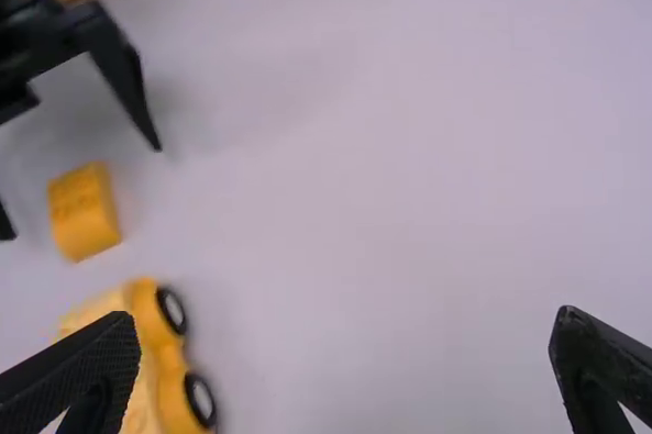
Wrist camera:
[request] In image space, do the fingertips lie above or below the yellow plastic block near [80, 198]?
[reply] The fingertips appear below the yellow plastic block near [80, 198] in the 2D image.
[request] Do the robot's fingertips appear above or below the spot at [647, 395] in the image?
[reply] In the image, the robot's fingertips are above the spot at [647, 395].
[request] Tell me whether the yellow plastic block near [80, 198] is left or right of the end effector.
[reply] For the yellow plastic block near [80, 198], it's left.
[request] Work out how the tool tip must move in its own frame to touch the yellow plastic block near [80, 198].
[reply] It's 156 mm left, 51 mm down and 152 mm forward.
